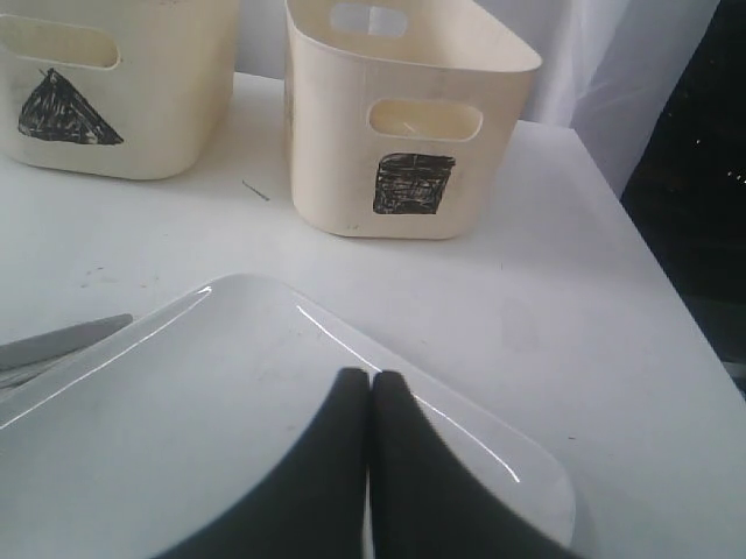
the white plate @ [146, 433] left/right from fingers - left 10.4 centimeters
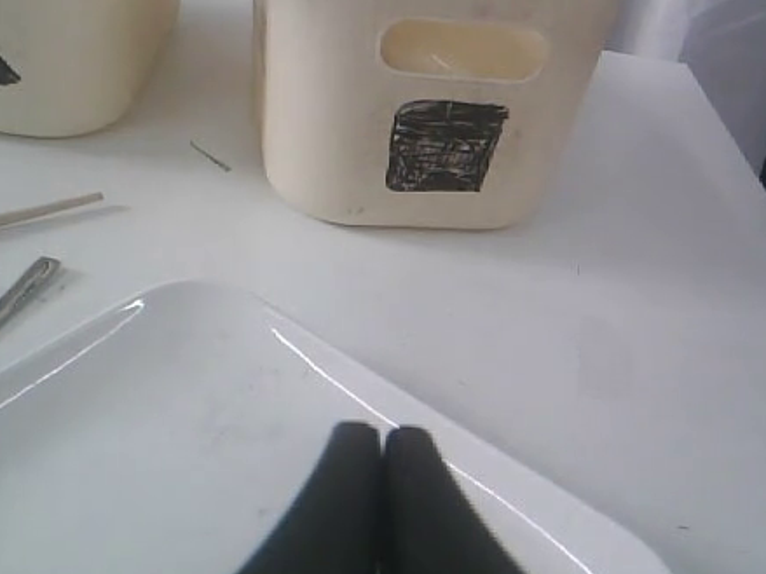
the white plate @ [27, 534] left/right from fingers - left 10.8 centimeters
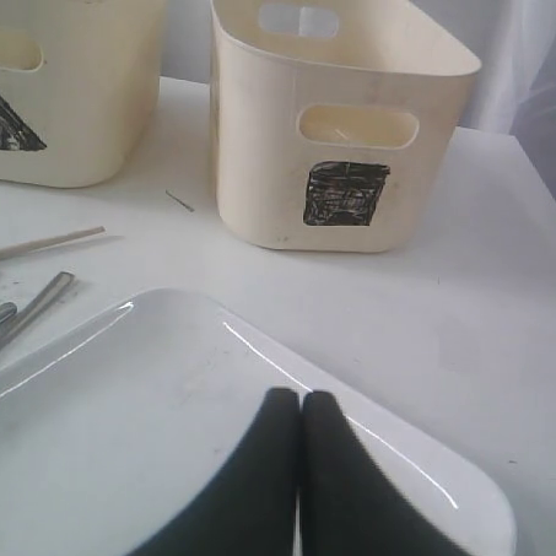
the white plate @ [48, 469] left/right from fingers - left 10.8 centimeters
